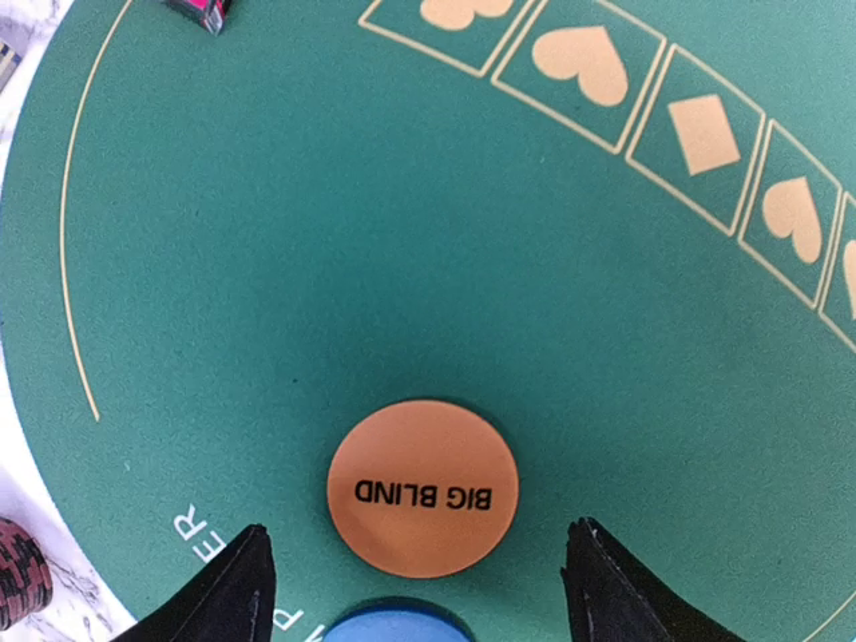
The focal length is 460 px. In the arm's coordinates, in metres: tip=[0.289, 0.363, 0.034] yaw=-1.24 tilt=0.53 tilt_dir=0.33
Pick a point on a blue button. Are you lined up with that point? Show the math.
Blue button: pixel (395, 626)
Spot straight below the gripper: (421, 523)
Error right in the image ≈ -0.007 m
Error up in the image ≈ -0.033 m
Image right, in the arm's axes = (cos(yaw), sin(yaw)) = (cos(-1.24), sin(-1.24)) = (0.325, -0.946)
Image up, in the arm's axes = (-sin(yaw), cos(yaw)) = (0.946, 0.325)
Move = error right × image right + error up × image up = -0.007 × (0.325, -0.946) + (-0.033) × (0.946, 0.325) = (-0.033, -0.004) m
Goal = tip + move = (0.289, 0.363) + (-0.033, -0.004) = (0.256, 0.359) m
Distance to move = √((-0.033)² + (-0.004)²) = 0.033 m
Lined up (within 0.02 m)? 0.033 ≥ 0.02, so no
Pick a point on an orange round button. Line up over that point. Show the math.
Orange round button: pixel (421, 488)
Spot straight below the gripper: (421, 523)
Error right in the image ≈ 0.000 m
Error up in the image ≈ 0.010 m
Image right, in the arm's axes = (cos(yaw), sin(yaw)) = (cos(-1.24), sin(-1.24)) = (0.325, -0.946)
Image up, in the arm's axes = (-sin(yaw), cos(yaw)) = (0.946, 0.325)
Move = error right × image right + error up × image up = 0.000 × (0.325, -0.946) + 0.010 × (0.946, 0.325) = (0.009, 0.003) m
Goal = tip + move = (0.289, 0.363) + (0.009, 0.003) = (0.298, 0.366) m
Distance to move = √(0.009² + 0.003²) = 0.009 m
Lined up to begin with (within 0.02 m)? 0.009 < 0.02, so yes
